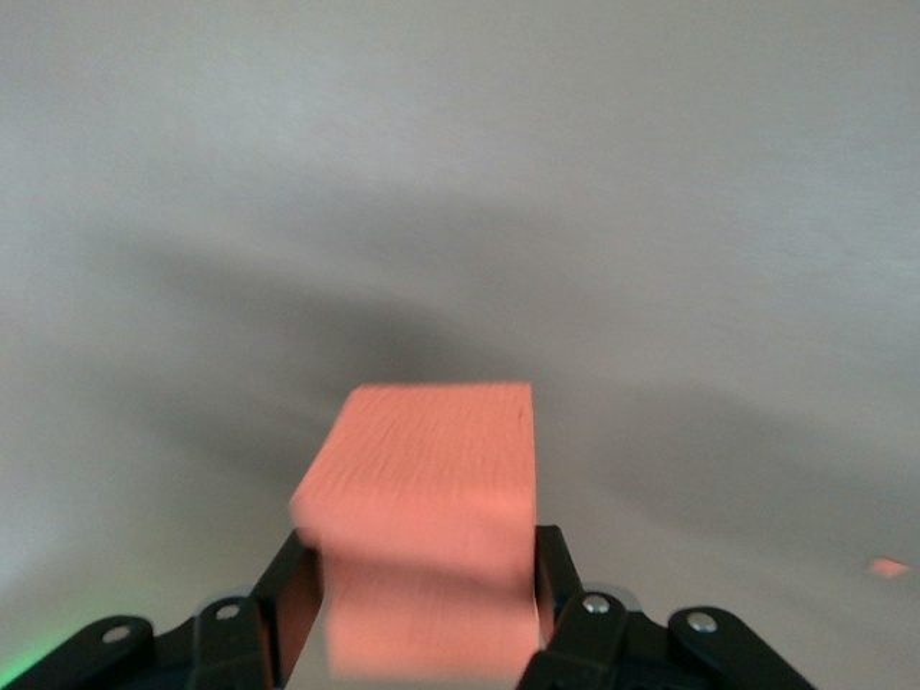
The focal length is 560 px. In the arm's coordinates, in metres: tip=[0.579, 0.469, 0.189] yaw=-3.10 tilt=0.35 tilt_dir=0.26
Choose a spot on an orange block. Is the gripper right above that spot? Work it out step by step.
Orange block: at (431, 489)
Going straight down, the gripper lands at: (427, 549)
Offset right in the picture: about 0.009 m
Offset up in the picture: about 0.028 m
Picture right, in the arm's axes = (cos(yaw), sin(yaw)) = (cos(-3.10), sin(-3.10)) = (-0.999, -0.042)
Picture up, in the arm's axes = (-sin(yaw), cos(yaw)) = (0.042, -0.999)
Move = offset right * picture right + offset up * picture up = 0.009 * (-0.999, -0.042) + 0.028 * (0.042, -0.999) = (-0.008, -0.028) m
New position = tip + move = (0.579, 0.469) + (-0.008, -0.028) = (0.571, 0.441) m
Distance to move = sqrt((-0.008)^2 + (-0.028)^2) = 0.029 m
Lined up (within 0.02 m)? 0.029 >= 0.02, so no
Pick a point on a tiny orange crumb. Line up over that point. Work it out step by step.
Tiny orange crumb: at (887, 567)
Going straight down, the gripper lands at: (427, 549)
Offset right in the picture: about 0.188 m
Offset up in the picture: about -0.089 m
Picture right, in the arm's axes = (cos(yaw), sin(yaw)) = (cos(-3.10), sin(-3.10)) = (-0.999, -0.042)
Picture up, in the arm's axes = (-sin(yaw), cos(yaw)) = (0.042, -0.999)
Move = offset right * picture right + offset up * picture up = 0.188 * (-0.999, -0.042) + (-0.089) * (0.042, -0.999) = (-0.192, 0.081) m
New position = tip + move = (0.579, 0.469) + (-0.192, 0.081) = (0.387, 0.550) m
Distance to move = sqrt((-0.192)^2 + 0.081^2) = 0.208 m
Lined up before the move (within 0.02 m)? 0.208 >= 0.02, so no
